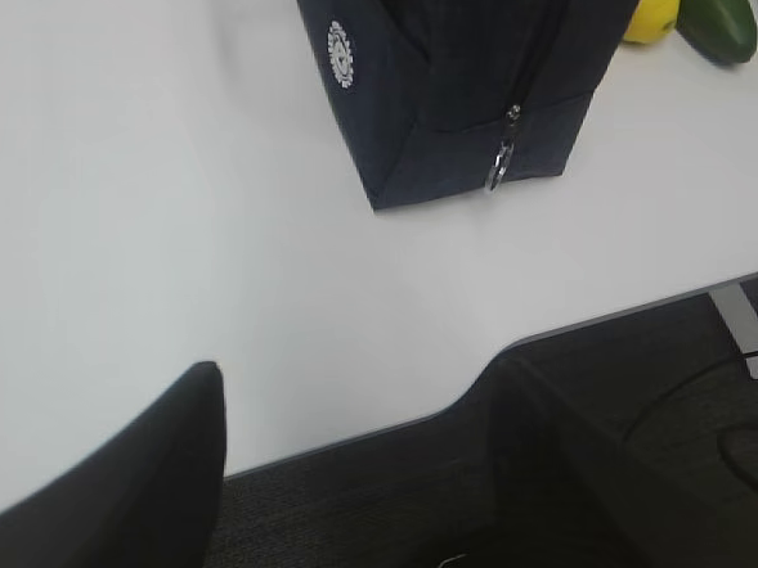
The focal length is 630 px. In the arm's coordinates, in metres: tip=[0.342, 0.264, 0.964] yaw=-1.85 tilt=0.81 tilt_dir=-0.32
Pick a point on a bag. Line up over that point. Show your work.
Bag: at (449, 66)
Going straight down, the gripper lands at: (315, 521)
Gap right in the image ~ 0.041 m
Gap up in the image ~ 0.147 m
Image right, in the arm's axes = (cos(yaw), sin(yaw)) = (cos(-1.85), sin(-1.85)) = (-0.276, -0.961)
Image up, in the arm's axes = (-sin(yaw), cos(yaw)) = (0.961, -0.276)
Move = gap right * image right + gap up * image up = 0.041 * (-0.276, -0.961) + 0.147 * (0.961, -0.276) = (0.130, -0.080) m
Goal = tip + move = (0.342, 0.264) + (0.130, -0.080) = (0.472, 0.184) m
Length of the move = sqrt(0.130**2 + (-0.080)**2) = 0.153 m
Already lined up (within 0.02 m)? 0.153 >= 0.02, so no
